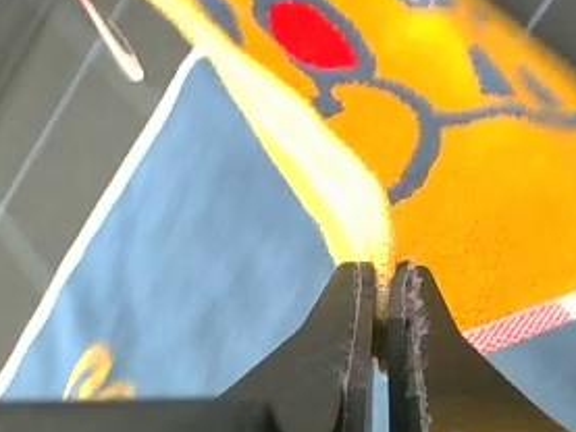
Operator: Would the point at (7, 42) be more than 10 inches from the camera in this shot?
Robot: Yes.
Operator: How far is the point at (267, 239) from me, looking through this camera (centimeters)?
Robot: I'd estimate 34.7 centimeters.
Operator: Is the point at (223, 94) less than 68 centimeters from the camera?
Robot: Yes.
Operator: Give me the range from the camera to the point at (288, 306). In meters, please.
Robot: About 0.335 meters from the camera.
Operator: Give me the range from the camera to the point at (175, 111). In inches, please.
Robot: Close to 15.5 inches.
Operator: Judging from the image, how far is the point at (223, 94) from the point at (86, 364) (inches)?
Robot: Straight line: 5.7 inches.
